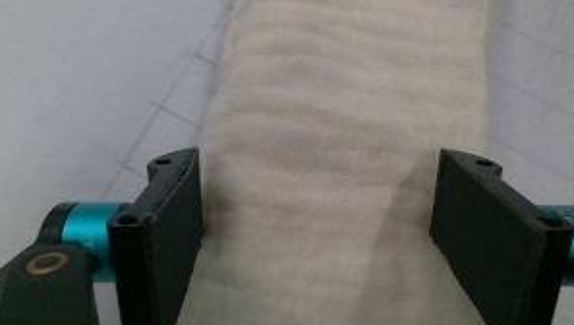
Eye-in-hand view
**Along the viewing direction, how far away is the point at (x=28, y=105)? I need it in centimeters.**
11.5 cm

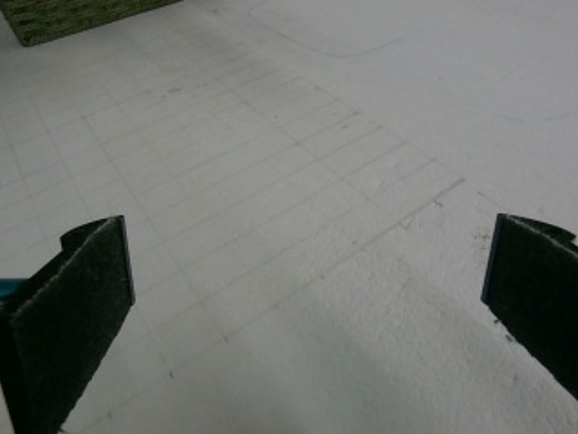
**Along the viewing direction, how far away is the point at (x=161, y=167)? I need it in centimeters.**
22.1 cm

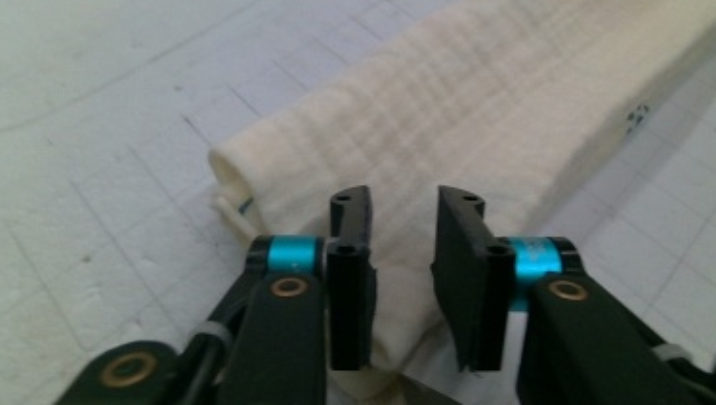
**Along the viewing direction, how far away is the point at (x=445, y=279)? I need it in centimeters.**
8.9 cm

